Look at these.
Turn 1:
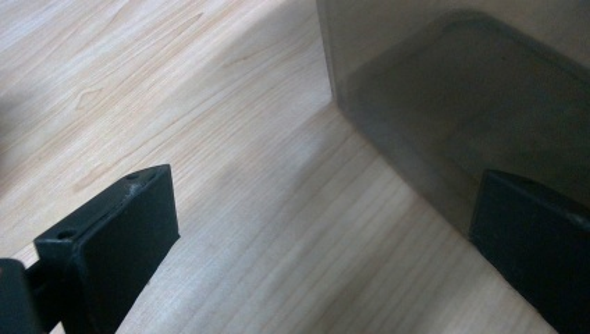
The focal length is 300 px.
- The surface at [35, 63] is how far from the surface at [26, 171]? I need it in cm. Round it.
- From the surface at [26, 171] to the surface at [35, 63] it is 10 cm.
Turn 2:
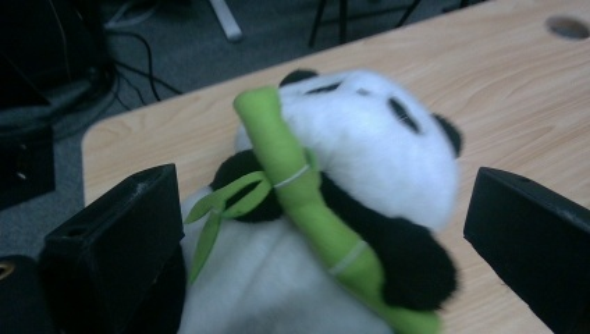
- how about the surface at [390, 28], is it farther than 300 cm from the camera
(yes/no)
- no
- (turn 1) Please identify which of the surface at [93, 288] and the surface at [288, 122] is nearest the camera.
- Between the surface at [288, 122] and the surface at [93, 288], the nearer to the camera turns out to be the surface at [93, 288].
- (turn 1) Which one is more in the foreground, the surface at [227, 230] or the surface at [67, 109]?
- Measured from the camera, the closer of the surface at [227, 230] and the surface at [67, 109] is the surface at [227, 230].
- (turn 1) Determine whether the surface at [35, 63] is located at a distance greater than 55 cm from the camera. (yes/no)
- no
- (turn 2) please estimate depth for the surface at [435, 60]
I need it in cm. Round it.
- Along the camera's viewing axis, the surface at [435, 60] is 33 cm out.
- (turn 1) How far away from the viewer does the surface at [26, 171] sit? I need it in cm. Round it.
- The camera is separated from the surface at [26, 171] by 18 cm.
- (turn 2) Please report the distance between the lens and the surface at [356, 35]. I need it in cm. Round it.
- The camera is separated from the surface at [356, 35] by 138 cm.
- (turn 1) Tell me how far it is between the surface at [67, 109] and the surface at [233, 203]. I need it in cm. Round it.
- A straight line from the surface at [67, 109] to the surface at [233, 203] would be 14 cm long.
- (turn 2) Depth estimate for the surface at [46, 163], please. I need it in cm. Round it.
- The z-distance from the camera to the surface at [46, 163] is 108 cm.
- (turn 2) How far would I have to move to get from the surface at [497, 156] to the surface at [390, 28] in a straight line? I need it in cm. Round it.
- The Euclidean distance from the surface at [497, 156] to the surface at [390, 28] measures 132 cm.
